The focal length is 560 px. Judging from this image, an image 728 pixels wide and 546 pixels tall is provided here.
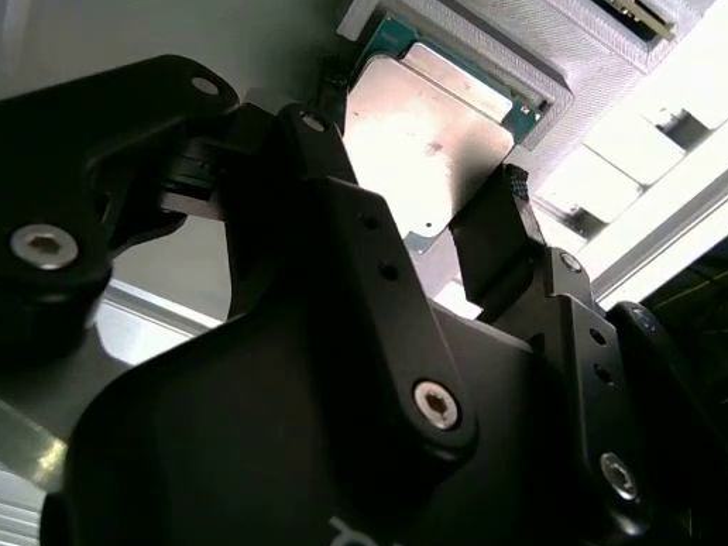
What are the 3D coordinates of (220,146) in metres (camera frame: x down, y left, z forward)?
(-0.024, 0.027, 0.107)

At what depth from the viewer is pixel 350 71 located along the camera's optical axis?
0.471 ft

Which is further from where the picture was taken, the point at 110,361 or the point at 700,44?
the point at 700,44

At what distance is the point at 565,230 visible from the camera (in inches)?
7.27

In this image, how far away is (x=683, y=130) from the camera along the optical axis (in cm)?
16.0

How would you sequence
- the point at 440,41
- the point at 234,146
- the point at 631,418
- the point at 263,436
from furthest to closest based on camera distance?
1. the point at 440,41
2. the point at 234,146
3. the point at 631,418
4. the point at 263,436

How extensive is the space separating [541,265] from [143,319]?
0.531 feet

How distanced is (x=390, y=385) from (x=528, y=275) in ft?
0.254

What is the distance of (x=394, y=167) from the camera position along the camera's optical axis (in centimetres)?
15.4

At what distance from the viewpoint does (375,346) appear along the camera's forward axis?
0.071 metres

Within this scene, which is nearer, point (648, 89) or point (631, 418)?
point (631, 418)

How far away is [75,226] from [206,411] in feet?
0.092

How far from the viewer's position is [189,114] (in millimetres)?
101

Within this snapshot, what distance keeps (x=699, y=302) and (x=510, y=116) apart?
1404mm

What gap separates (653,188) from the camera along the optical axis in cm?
17.3

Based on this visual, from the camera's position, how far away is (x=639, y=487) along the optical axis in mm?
77

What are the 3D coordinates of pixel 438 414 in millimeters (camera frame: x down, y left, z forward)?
(17, -9, 69)
